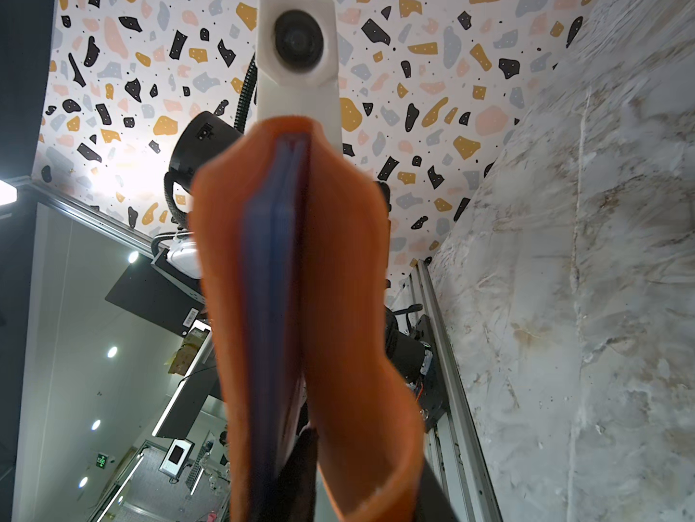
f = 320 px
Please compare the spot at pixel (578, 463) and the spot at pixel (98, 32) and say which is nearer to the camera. The spot at pixel (578, 463)
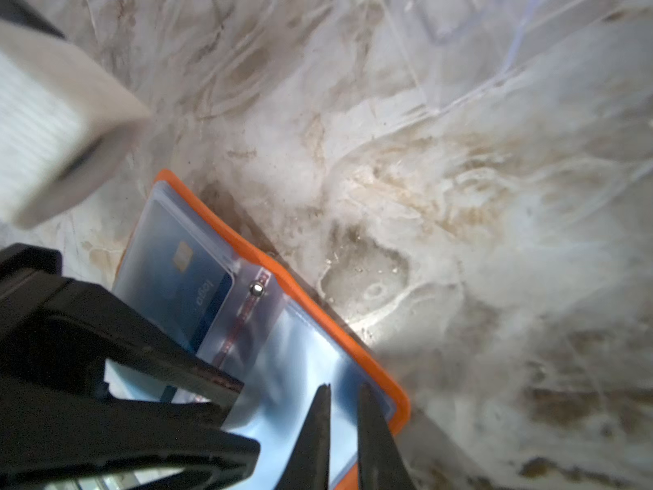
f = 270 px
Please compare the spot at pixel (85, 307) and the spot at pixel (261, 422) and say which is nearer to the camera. The spot at pixel (85, 307)
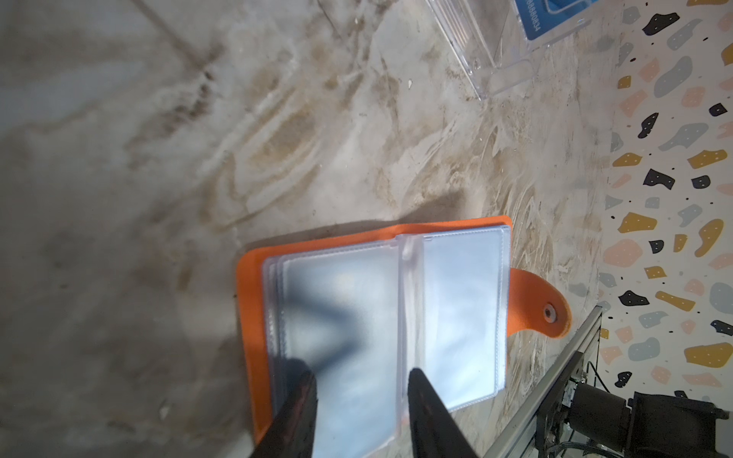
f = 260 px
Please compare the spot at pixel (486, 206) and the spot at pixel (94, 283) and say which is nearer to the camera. The spot at pixel (94, 283)
